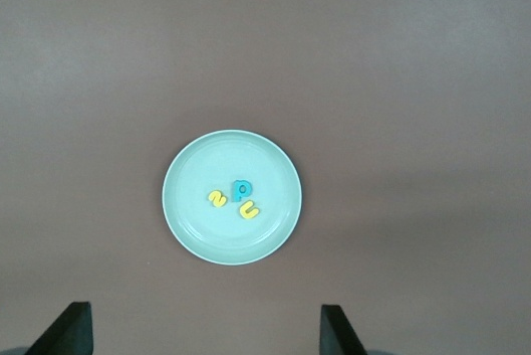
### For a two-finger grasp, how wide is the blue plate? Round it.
Around 8 in.

